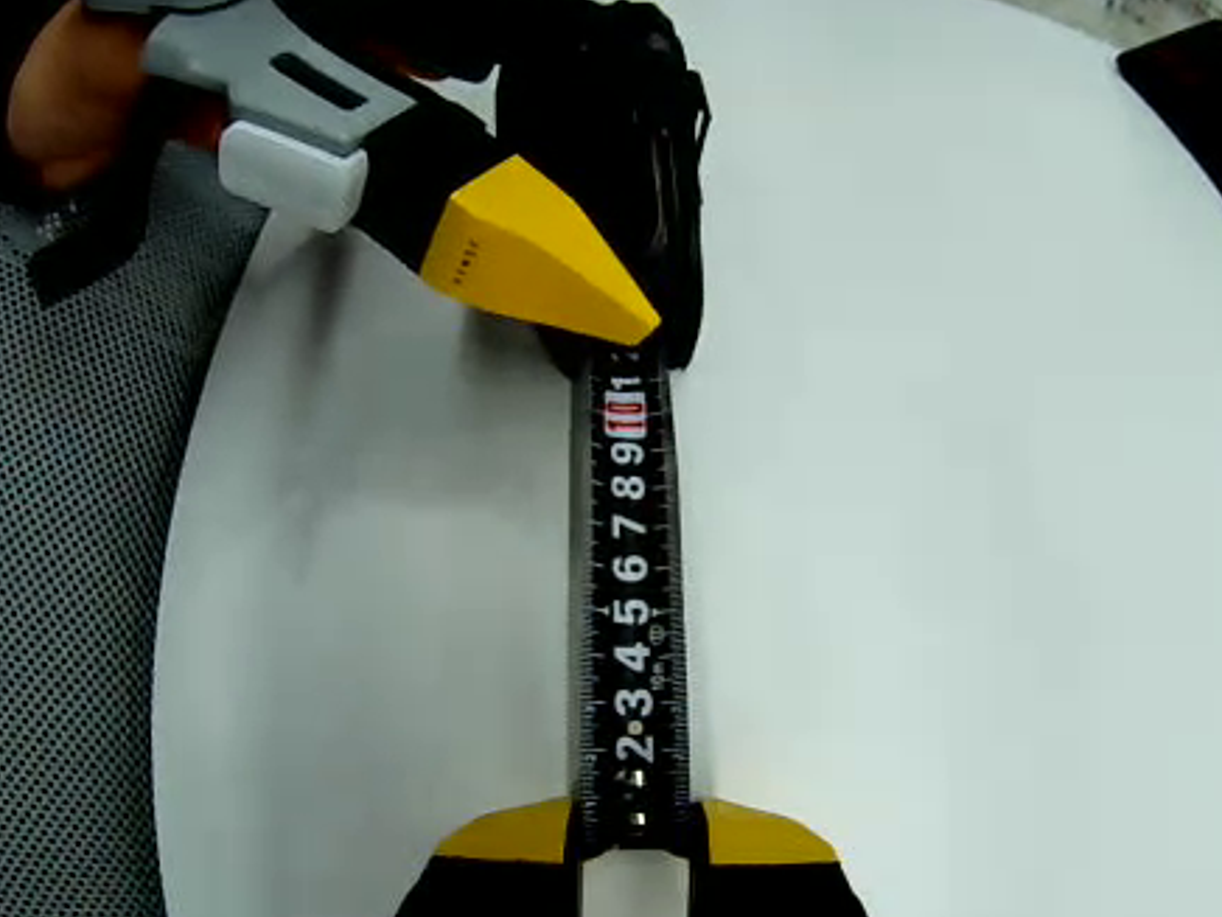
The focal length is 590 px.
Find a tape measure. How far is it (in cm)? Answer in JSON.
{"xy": [634, 786], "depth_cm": 10.9}
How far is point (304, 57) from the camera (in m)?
0.078
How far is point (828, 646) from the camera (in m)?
0.137
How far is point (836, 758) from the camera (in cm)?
12.7
